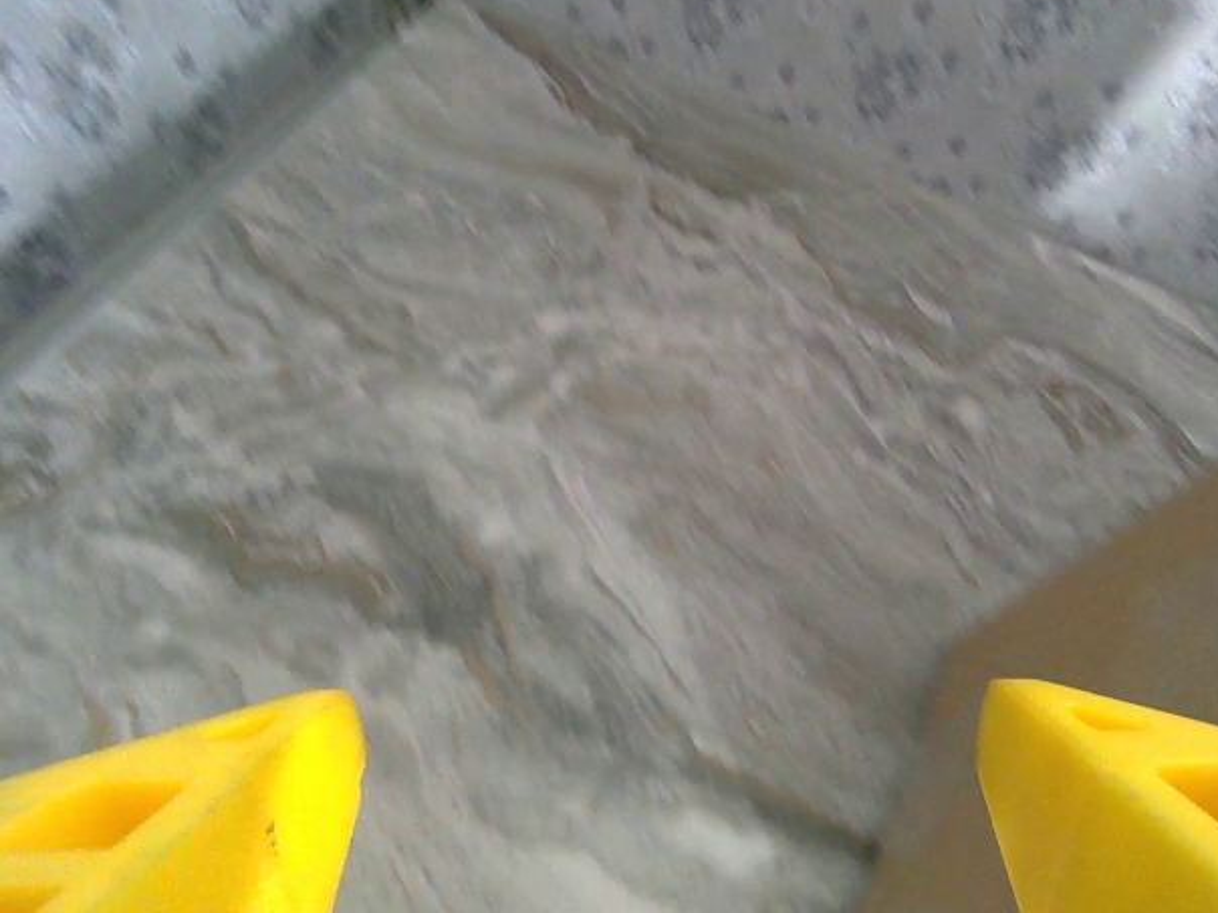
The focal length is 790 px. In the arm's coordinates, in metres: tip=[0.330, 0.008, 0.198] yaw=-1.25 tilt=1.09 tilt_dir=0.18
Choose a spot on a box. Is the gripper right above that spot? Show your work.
Box: at (1150, 611)
Spot straight below the gripper: (512, 891)
Gap right in the picture ≈ 0.138 m
Gap up in the picture ≈ 0.052 m
Picture right, in the arm's axes = (cos(yaw), sin(yaw)) = (cos(-1.25), sin(-1.25)) = (0.315, -0.949)
Picture up, in the arm's axes = (-sin(yaw), cos(yaw)) = (0.949, 0.315)
Move = gap right * picture right + gap up * picture up = 0.138 * (0.315, -0.949) + 0.052 * (0.949, 0.315) = (0.093, -0.115) m
Target = tip + move = (0.330, 0.008) + (0.093, -0.115) = (0.423, -0.107) m
Distance to move = sqrt(0.093^2 + (-0.115)^2) = 0.148 m
Lined up (within 0.02 m)? 0.148 >= 0.02, so no
